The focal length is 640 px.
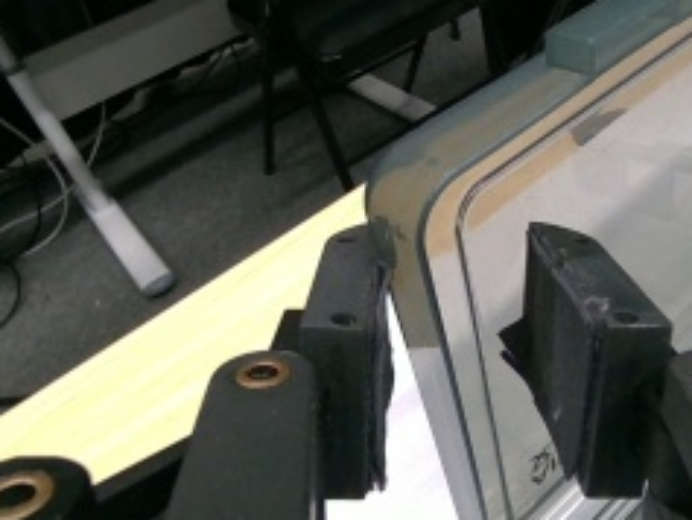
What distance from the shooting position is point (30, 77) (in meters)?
1.341

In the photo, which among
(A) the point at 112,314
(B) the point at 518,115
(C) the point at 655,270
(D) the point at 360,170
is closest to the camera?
(B) the point at 518,115

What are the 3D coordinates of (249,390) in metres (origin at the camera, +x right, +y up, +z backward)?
(-0.010, -0.014, -0.070)

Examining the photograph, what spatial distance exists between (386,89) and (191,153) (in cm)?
54.4

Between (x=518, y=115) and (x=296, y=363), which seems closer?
(x=296, y=363)

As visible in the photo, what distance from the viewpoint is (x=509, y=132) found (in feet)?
0.306

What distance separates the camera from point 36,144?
1684 mm

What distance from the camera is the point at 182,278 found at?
4.473 feet

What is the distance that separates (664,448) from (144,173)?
5.661ft

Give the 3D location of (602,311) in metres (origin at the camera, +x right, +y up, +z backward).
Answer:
(0.031, -0.006, -0.073)

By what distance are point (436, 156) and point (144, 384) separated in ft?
0.873

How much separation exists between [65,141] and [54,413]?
4.080ft

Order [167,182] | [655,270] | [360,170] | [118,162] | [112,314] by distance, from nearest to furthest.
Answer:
[655,270]
[112,314]
[360,170]
[167,182]
[118,162]

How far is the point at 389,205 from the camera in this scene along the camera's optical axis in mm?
93

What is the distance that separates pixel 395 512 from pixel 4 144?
1.641 meters

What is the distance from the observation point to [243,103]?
1.853 m

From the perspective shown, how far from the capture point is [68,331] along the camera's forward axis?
4.319 feet

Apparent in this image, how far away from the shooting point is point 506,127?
0.094 metres

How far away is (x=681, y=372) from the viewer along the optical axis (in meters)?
0.065

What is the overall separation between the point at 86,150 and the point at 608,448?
1.752 m

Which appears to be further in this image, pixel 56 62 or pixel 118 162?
pixel 118 162

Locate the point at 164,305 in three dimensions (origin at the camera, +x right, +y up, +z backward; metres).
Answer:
(-0.357, -0.091, -1.310)

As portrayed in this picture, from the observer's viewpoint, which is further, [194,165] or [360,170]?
[194,165]
